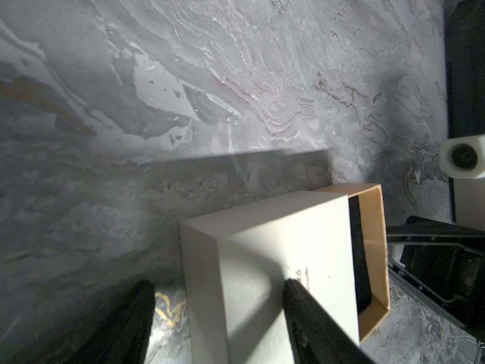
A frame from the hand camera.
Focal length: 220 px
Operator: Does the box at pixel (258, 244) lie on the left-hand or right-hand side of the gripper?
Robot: Right
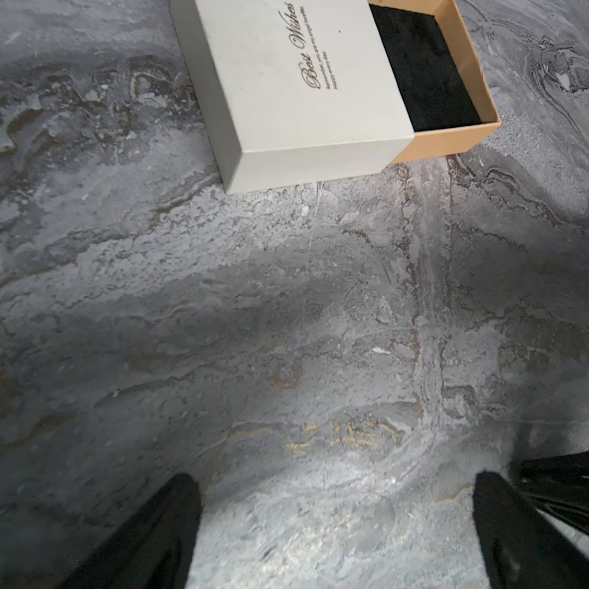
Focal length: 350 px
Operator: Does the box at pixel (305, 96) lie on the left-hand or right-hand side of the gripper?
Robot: Left
